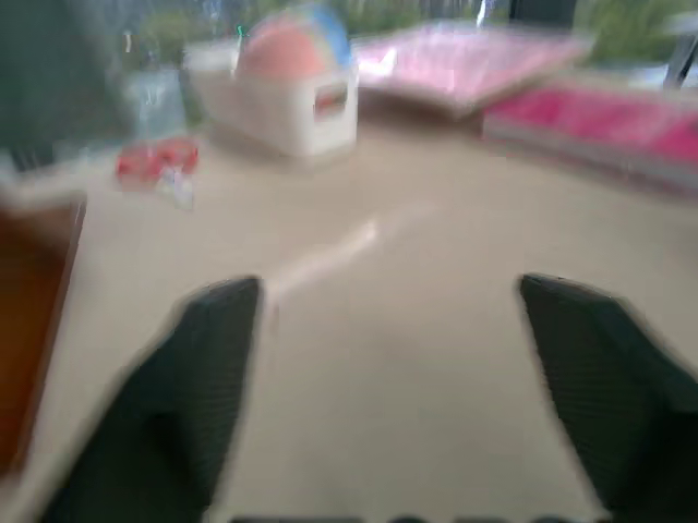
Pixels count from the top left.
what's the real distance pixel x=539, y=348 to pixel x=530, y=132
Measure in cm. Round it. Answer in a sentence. The straight-line distance between pixel x=539, y=348 and pixel x=530, y=132 is 38 cm.
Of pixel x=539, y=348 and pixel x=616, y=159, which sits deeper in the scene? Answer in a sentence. Of pixel x=539, y=348 and pixel x=616, y=159, the one with the larger depth is pixel x=616, y=159.
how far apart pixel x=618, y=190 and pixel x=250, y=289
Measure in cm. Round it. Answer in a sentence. A straight line from pixel x=618, y=190 to pixel x=250, y=289 would be 34 cm long.
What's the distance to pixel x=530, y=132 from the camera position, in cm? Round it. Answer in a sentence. Pixel x=530, y=132 lies at roughly 41 cm from the camera.
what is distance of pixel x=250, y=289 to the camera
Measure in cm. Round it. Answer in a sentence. The image puts pixel x=250, y=289 at a depth of 10 cm.
